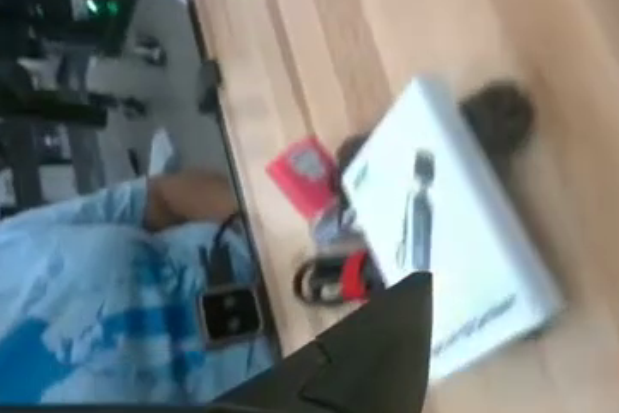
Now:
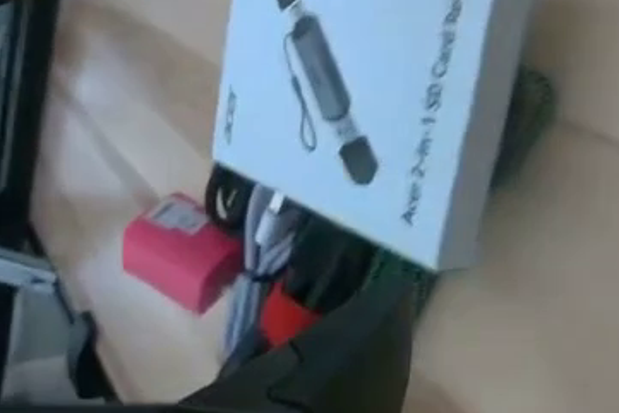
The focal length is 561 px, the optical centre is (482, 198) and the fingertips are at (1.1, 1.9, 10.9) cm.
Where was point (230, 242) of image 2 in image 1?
[335, 196]
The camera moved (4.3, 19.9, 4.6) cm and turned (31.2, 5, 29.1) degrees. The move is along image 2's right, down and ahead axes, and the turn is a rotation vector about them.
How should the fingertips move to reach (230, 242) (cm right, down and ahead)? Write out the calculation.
Match in image 1: (335, 196)
Lens distortion: small
With the camera's turn undone = (335, 196) rotated by (-31.2, -5, -29.1) degrees = (357, 638)
Shift in y = 638 − 242 = 396 px
Pixels from centre = 638 − 198 = 440 px
Depth = (focal length × move down − pixels from centre × move ahead) / shift = (561 × 19.9 − 440 × 4.6) / 396 = (11163.9 − 2024) / 396 = 9139.9 / 396 = 23.1 cm
Right of the camera = (x − centre x) × depth / focal length = (230 − 482) × 23.1 / 561 = -10.4 cm
Down from the camera = (y − centre y) × depth / focal length = (242 − 198) × 23.1 / 561 = 1.8 cm
From the fingertips = (right, down, depth) − fingertips = (-10.4, 1.8, 23.1) − (1.1, 1.9, 10.9) = (-11.5, -0.1, 12.2) cm
If I closed now, would that point be between the fingertips? no
